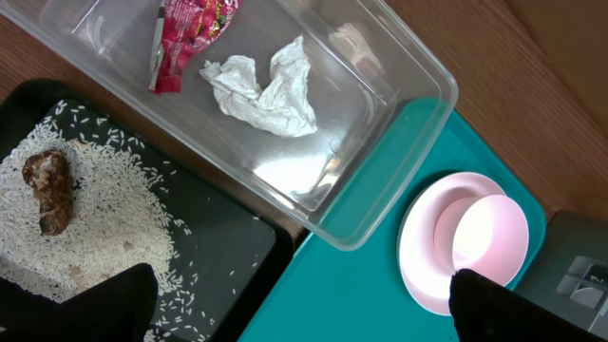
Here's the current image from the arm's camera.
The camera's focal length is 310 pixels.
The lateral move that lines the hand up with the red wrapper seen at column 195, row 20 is ten centimetres left.
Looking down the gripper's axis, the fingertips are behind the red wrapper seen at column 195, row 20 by twenty-four centimetres.
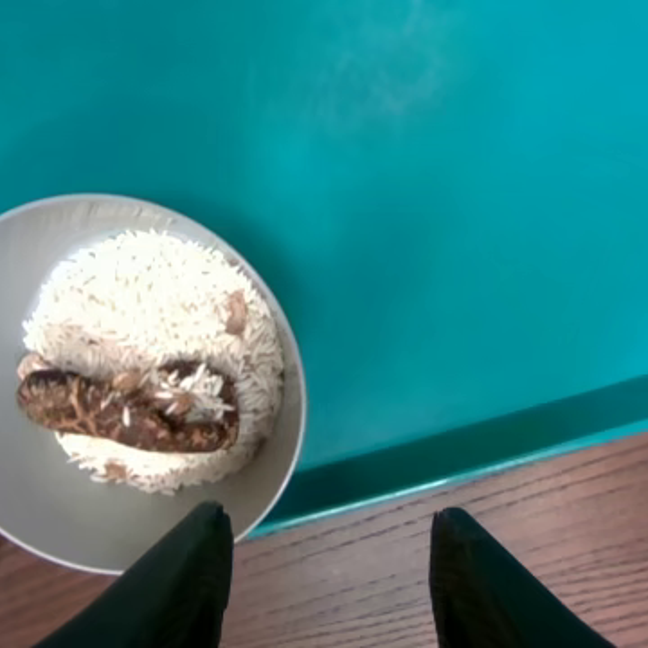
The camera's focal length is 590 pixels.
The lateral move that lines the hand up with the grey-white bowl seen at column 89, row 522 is eight centimetres left.
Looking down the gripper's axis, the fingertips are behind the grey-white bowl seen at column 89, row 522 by eight centimetres.
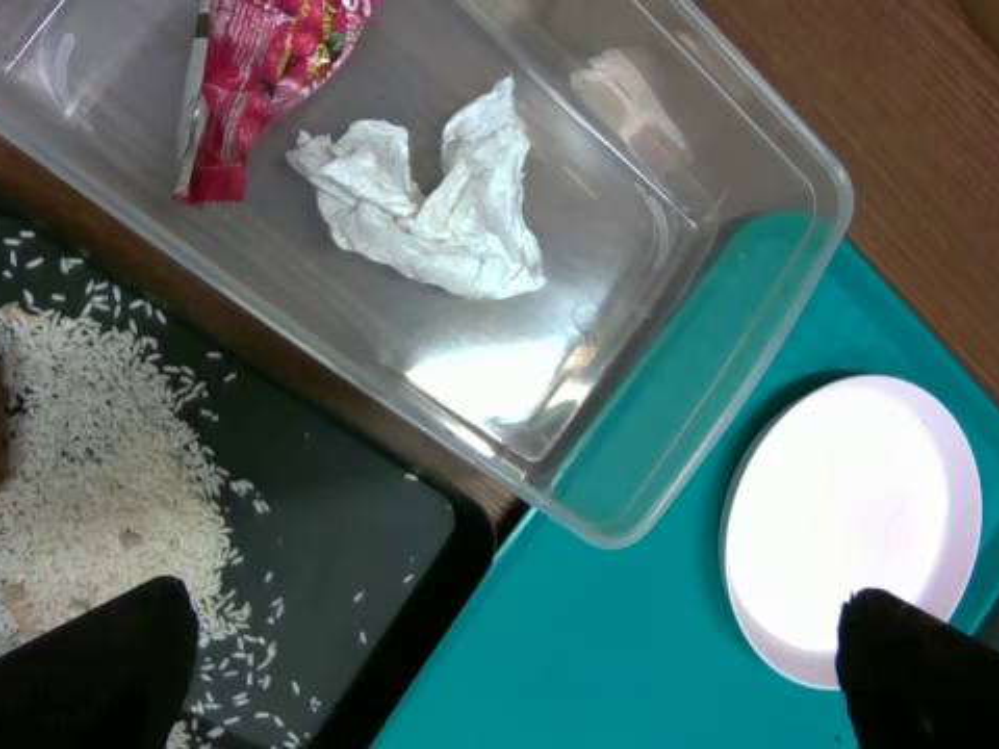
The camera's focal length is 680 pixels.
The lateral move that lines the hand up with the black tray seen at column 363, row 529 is eight centimetres left.
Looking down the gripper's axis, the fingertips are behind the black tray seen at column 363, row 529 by nineteen centimetres.
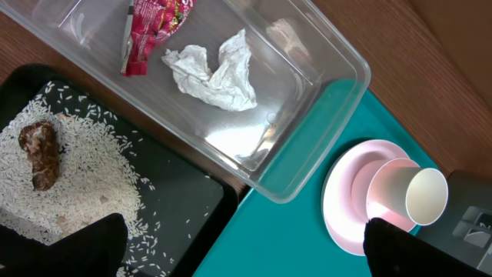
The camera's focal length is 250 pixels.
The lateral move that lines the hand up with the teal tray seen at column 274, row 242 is four centimetres right.
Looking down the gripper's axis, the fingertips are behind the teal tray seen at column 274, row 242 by nineteen centimetres.
